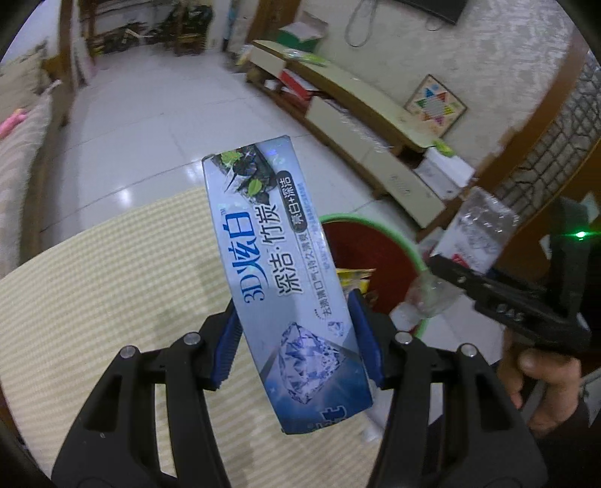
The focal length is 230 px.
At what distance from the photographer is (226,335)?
0.08m

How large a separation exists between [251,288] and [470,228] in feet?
0.57

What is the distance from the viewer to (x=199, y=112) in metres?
1.21

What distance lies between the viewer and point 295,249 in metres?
0.10

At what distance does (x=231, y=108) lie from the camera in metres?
1.31

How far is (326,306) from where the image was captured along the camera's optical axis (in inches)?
3.78

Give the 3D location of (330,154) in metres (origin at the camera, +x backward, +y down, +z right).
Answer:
(-1.290, -0.476, 0.177)

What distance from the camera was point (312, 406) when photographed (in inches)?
3.19

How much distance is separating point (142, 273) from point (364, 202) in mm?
1068

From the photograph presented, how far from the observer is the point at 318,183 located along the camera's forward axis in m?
1.11

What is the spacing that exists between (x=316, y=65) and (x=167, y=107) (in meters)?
1.00

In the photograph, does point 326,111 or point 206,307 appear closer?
point 206,307

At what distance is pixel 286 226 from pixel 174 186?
0.93 metres

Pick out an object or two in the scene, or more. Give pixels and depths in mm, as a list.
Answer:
- yellow checked table (113, 300): 201 mm
- blue-and-silver toothpaste box (278, 263): 101 mm
- bottle (477, 233): 148 mm
- low cream cabinet (357, 98): 997 mm
- white box (443, 173): 909 mm

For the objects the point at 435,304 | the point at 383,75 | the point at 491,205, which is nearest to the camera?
the point at 491,205

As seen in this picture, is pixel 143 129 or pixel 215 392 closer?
pixel 215 392

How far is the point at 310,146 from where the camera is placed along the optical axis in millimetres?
1282

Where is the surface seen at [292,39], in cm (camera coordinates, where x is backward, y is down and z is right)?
(-129.8, -151.5, -6.1)
